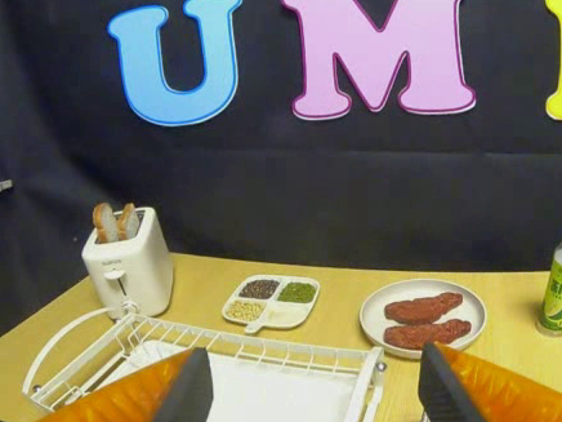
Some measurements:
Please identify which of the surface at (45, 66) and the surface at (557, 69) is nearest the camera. Closer: the surface at (557, 69)
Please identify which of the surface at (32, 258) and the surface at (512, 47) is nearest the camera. Closer: the surface at (512, 47)
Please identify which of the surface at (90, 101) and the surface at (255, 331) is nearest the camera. Closer: the surface at (255, 331)
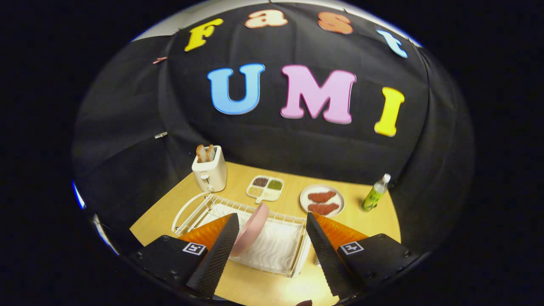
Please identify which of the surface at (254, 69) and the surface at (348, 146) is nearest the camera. Closer: the surface at (254, 69)
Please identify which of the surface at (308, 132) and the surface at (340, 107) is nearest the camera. Closer: the surface at (340, 107)
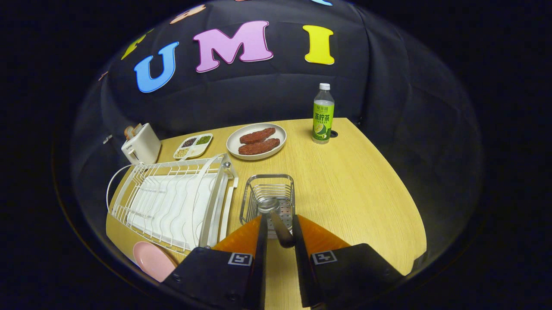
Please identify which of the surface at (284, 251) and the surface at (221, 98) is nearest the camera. Closer: the surface at (284, 251)
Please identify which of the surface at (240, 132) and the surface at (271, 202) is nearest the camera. Closer: the surface at (271, 202)
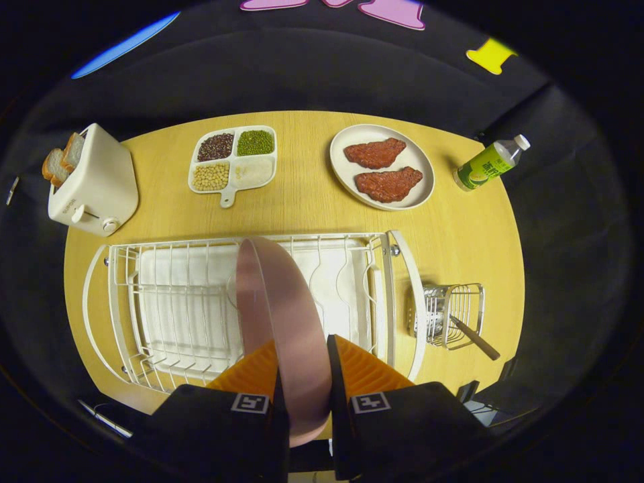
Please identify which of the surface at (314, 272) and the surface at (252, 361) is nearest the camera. Closer: the surface at (252, 361)
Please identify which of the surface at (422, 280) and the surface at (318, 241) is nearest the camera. Closer: the surface at (318, 241)
